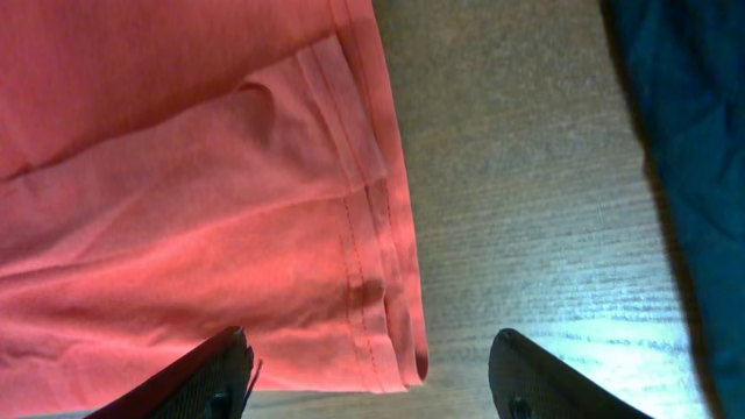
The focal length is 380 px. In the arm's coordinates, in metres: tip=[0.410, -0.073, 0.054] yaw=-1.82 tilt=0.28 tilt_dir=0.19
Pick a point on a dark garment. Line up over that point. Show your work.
Dark garment: pixel (681, 36)
Where the gripper would land: (386, 273)
Gap right in the picture ≈ 0.091 m
Gap up in the picture ≈ 0.083 m
Picture right, in the arm's axes = (cos(yaw), sin(yaw)) = (cos(-1.82), sin(-1.82)) = (-0.247, -0.969)
Picture up, in the arm's axes = (-sin(yaw), cos(yaw)) = (0.969, -0.247)
Move = gap right × picture right + gap up × picture up = 0.091 × (-0.247, -0.969) + 0.083 × (0.969, -0.247) = (0.058, -0.109) m
Target = tip + move = (0.410, -0.073) + (0.058, -0.109) = (0.468, -0.182) m
Length of the move = √(0.058² + (-0.109)²) = 0.123 m
Already lined up (within 0.02 m)? 0.123 ≥ 0.02, so no
